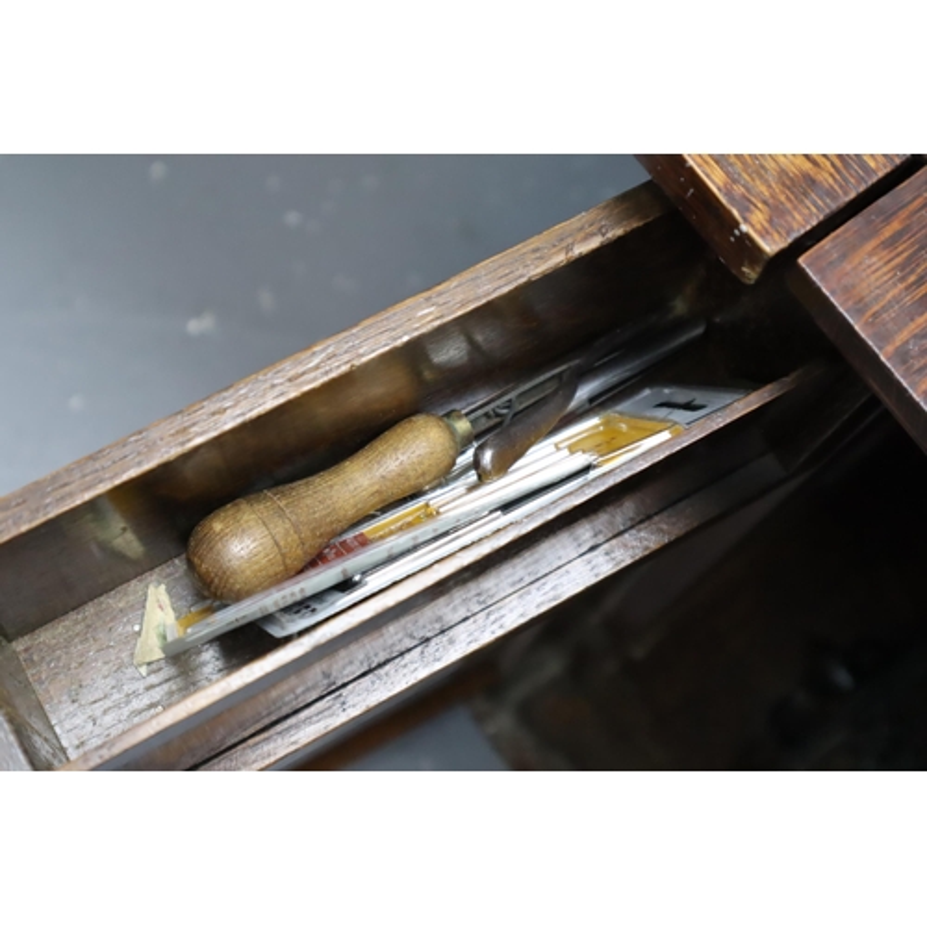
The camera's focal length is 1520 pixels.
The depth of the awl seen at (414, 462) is 51.5 centimetres.
